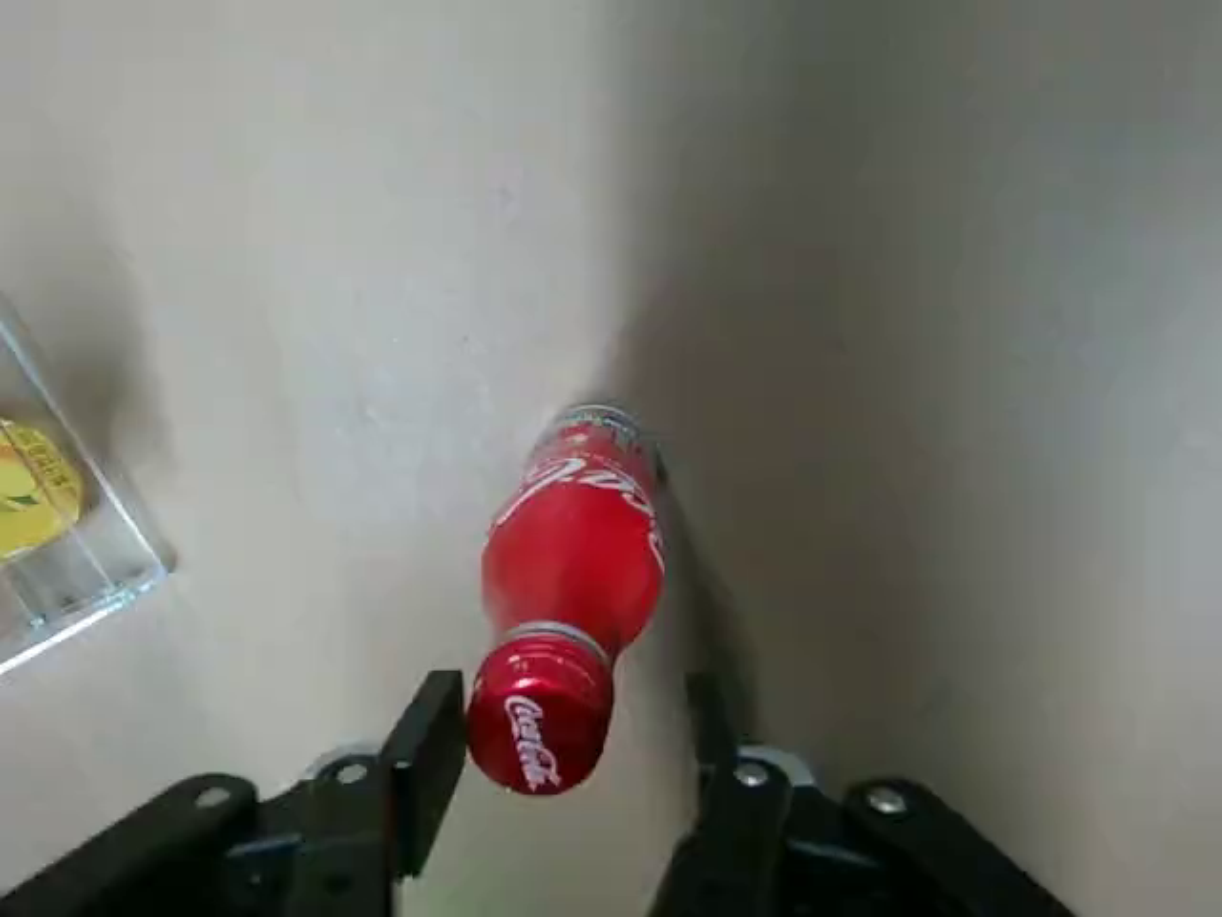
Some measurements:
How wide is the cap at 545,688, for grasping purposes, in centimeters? 2.8 centimeters.
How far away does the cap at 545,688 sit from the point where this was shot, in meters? 0.144 meters.
